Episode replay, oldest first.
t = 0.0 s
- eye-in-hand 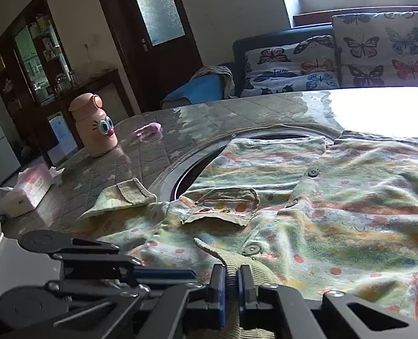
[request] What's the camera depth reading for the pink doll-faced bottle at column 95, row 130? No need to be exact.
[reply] It's 67 cm away.
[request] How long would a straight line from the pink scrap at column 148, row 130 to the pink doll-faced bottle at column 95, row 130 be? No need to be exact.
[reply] roughly 13 cm
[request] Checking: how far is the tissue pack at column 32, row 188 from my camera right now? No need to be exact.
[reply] 56 cm or so.
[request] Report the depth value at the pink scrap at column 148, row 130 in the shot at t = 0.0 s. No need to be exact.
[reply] Around 70 cm.
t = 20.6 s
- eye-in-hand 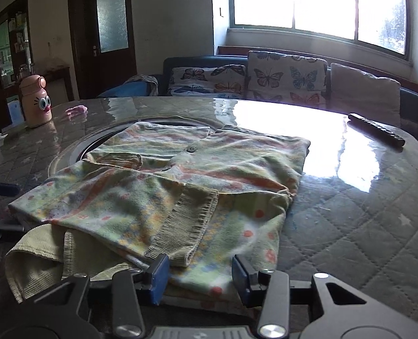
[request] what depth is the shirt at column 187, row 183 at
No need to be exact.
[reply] Approximately 26 cm.
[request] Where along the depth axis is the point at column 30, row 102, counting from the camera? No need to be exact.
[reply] About 54 cm.
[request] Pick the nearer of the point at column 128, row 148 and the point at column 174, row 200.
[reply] It's the point at column 174, row 200.
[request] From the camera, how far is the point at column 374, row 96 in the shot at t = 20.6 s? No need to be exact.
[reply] It's roughly 144 cm from the lens.
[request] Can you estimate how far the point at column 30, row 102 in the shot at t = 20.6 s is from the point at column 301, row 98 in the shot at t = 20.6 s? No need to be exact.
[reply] approx 162 cm
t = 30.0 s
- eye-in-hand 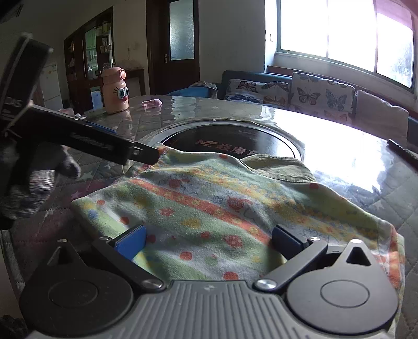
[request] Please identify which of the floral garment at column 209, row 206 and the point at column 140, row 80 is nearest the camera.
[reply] the floral garment at column 209, row 206
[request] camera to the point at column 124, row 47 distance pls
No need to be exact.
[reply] It's 227 cm away.
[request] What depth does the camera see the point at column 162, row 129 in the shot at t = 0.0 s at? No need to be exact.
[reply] It's roughly 71 cm from the lens.
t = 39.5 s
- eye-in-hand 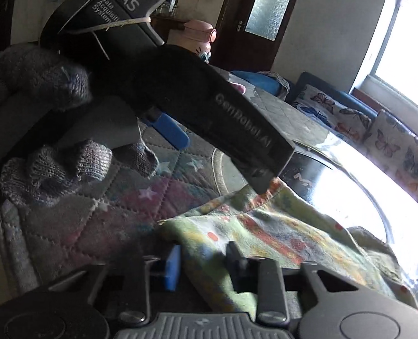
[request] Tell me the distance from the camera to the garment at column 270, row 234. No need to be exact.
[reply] The garment at column 270, row 234 sits about 19 cm away.
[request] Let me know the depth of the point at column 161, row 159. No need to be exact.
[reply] Its depth is about 26 cm.
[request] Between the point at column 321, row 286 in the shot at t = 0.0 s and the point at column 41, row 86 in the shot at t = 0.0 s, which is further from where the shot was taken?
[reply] The point at column 41, row 86 in the shot at t = 0.0 s lies farther out.
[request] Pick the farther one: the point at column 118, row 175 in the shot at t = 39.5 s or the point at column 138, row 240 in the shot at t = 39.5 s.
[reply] The point at column 118, row 175 in the shot at t = 39.5 s lies farther out.
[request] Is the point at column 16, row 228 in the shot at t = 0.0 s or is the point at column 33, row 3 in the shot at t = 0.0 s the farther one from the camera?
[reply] Probably the point at column 33, row 3 in the shot at t = 0.0 s.
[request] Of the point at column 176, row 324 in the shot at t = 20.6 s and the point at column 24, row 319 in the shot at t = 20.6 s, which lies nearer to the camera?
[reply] The point at column 24, row 319 in the shot at t = 20.6 s, by the look of it.
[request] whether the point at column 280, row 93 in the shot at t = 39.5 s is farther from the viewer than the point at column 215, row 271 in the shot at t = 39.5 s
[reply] yes
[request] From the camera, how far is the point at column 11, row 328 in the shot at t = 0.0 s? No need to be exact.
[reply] I'd estimate 12 cm.
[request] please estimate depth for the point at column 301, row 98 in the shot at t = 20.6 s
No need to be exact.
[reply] 163 cm.
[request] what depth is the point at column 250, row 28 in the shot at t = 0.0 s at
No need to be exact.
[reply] It's 199 cm away.
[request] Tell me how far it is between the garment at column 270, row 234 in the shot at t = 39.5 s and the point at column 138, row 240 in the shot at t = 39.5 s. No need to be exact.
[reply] I get 11 cm.
